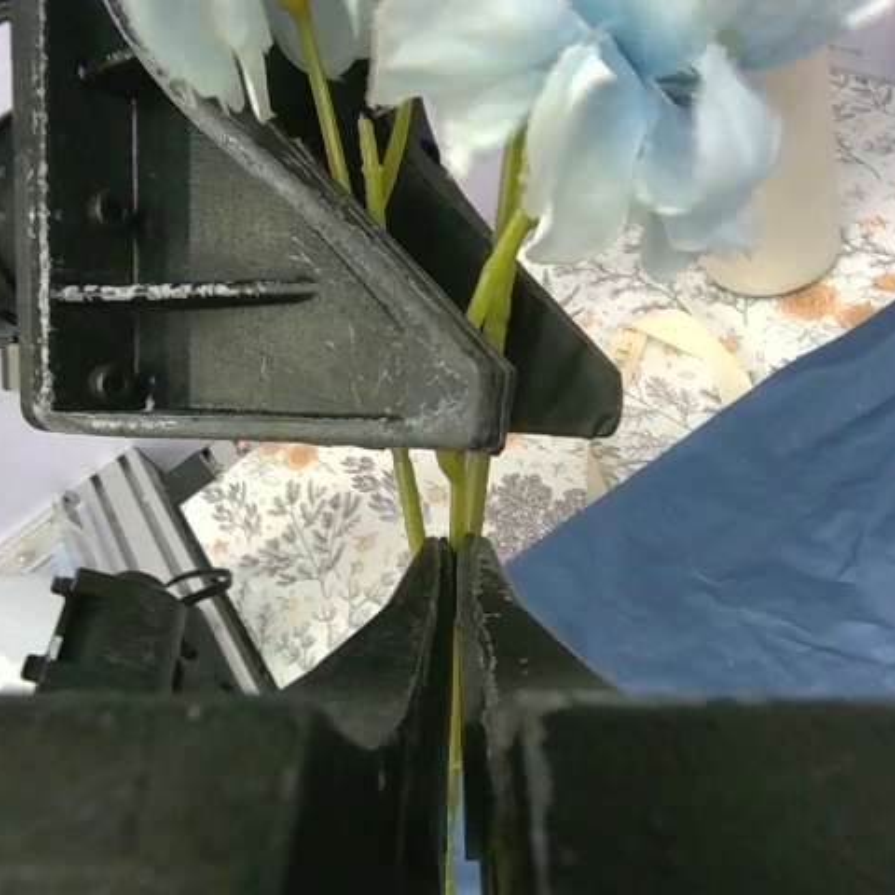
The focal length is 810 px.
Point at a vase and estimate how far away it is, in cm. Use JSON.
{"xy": [791, 260], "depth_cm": 56.3}
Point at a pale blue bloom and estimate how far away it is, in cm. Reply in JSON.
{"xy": [204, 38], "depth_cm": 11.9}
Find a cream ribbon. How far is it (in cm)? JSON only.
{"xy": [670, 325], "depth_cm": 60.6}
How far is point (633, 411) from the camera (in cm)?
57.3
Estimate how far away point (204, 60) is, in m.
0.120
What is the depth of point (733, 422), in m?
0.509
